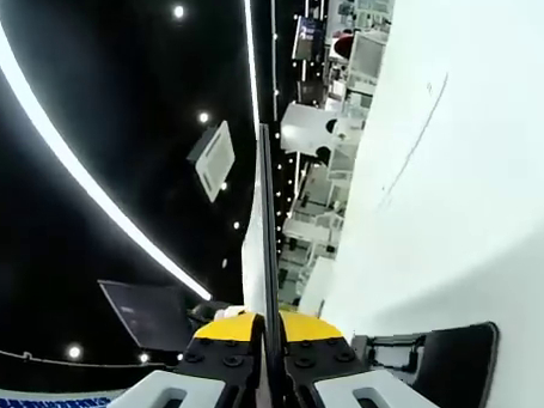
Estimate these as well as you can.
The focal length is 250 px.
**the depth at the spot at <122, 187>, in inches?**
roughly 95.1in

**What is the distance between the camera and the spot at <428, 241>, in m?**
roughly 0.178m

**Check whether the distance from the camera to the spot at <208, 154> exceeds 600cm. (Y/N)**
N

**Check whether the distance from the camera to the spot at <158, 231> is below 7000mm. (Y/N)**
Y

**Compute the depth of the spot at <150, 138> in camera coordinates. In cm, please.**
roughly 262.4cm

